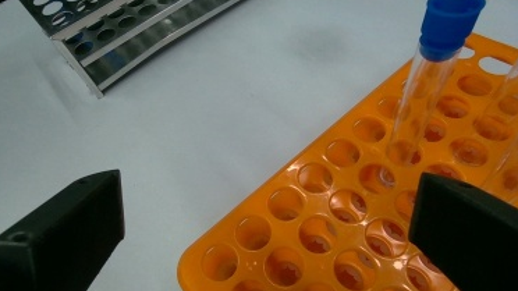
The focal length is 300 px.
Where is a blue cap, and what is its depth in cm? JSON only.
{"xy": [456, 6], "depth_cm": 9.9}
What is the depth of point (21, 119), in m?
0.30
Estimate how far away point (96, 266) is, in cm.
7.8
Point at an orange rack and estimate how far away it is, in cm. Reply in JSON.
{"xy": [308, 258], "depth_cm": 14.3}
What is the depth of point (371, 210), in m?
0.15
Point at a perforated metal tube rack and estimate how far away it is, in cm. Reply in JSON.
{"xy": [106, 27], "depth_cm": 28.4}
